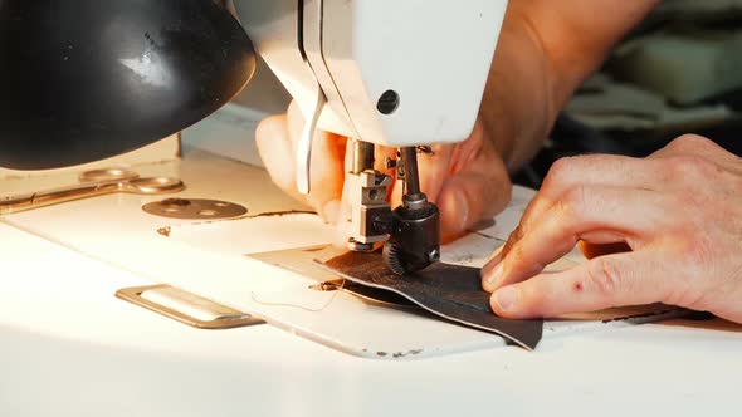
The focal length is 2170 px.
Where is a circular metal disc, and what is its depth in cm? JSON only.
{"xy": [194, 209], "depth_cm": 103.9}
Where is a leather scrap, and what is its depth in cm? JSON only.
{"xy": [439, 294], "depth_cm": 87.8}
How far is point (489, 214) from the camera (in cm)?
104.3
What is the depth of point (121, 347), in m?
0.827
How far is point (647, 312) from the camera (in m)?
0.888
